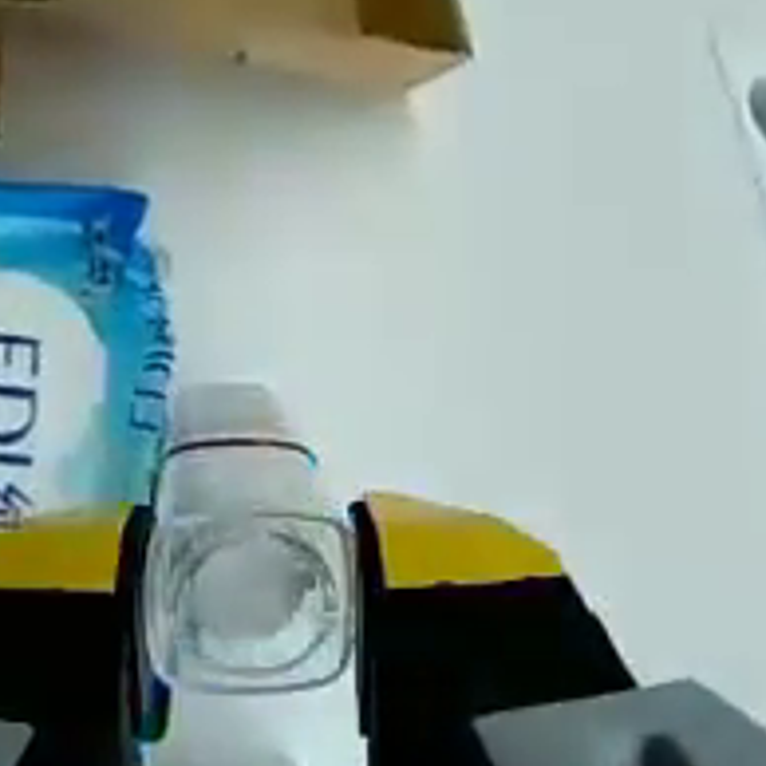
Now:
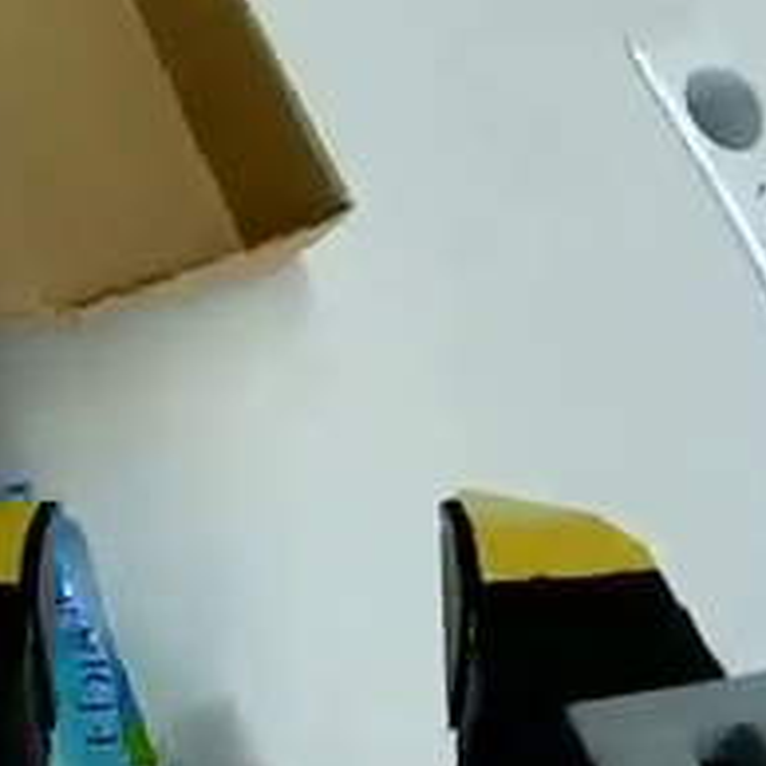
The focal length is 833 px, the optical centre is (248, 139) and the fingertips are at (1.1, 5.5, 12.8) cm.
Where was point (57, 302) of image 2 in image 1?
[231, 15]
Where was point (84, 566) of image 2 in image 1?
[167, 277]
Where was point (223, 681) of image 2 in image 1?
[262, 378]
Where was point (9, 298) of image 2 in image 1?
out of view
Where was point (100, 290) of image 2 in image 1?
[255, 38]
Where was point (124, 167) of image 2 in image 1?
out of view
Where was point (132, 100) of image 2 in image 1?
out of view
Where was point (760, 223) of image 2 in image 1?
out of view
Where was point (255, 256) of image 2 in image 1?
[385, 57]
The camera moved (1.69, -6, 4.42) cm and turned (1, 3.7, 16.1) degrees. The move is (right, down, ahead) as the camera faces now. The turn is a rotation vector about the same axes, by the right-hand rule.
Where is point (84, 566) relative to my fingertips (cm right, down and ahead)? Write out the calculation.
Same point in image 1: (167, 277)
Lens distortion: too large to triangulate
Estimated depth ~ 20.0 cm
Right of the camera ~ -4.4 cm
Down from the camera ~ 11.5 cm
Offset = (right, down, depth) - fingertips = (-4.4, 11.5, 20.0) - (1.1, 5.5, 12.8) = (-5.5, 6.0, 7.2) cm
Between the fingers? no
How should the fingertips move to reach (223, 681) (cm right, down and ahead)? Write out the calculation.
Same point in image 1: (262, 378)
Lens distortion: too large to triangulate
Estimated depth ~ 20.1 cm
Right of the camera ~ -0.7 cm
Down from the camera ~ 15.5 cm
Offset = (right, down, depth) - fingertips = (-0.7, 15.5, 20.1) - (1.1, 5.5, 12.8) = (-1.8, 10.0, 7.3) cm
Between the fingers? no
